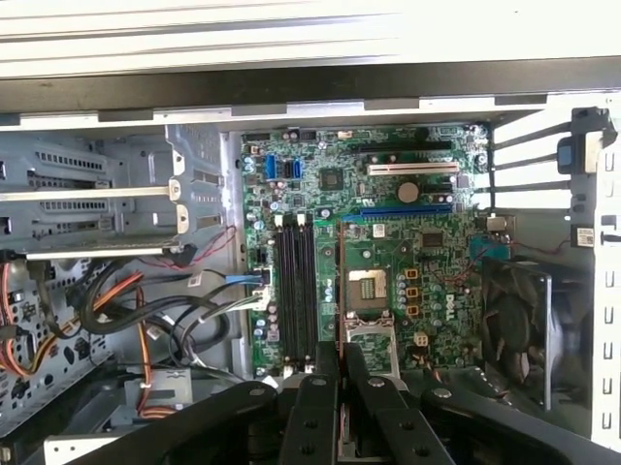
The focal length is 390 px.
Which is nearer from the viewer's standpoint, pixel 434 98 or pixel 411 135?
pixel 434 98

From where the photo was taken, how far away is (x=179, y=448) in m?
0.081

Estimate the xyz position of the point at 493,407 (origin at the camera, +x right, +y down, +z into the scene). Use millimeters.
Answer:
(46, 44, 97)

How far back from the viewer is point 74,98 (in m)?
0.213

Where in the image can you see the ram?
[340, 291]

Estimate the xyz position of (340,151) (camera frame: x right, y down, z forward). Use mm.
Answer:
(28, -82, 371)

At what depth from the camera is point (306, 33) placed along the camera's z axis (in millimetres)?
215

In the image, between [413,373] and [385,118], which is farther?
[413,373]

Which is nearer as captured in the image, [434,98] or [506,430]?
[506,430]

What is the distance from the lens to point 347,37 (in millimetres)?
214

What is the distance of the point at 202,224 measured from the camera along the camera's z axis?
0.289 metres

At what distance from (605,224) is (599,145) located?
4.9 cm

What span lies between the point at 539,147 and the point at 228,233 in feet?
0.935

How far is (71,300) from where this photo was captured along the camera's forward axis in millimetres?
318

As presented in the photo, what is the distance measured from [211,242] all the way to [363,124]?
18.7 cm

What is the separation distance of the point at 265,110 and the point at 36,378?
26.6 centimetres

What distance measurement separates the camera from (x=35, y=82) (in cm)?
21.0

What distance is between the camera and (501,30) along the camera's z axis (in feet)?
0.705
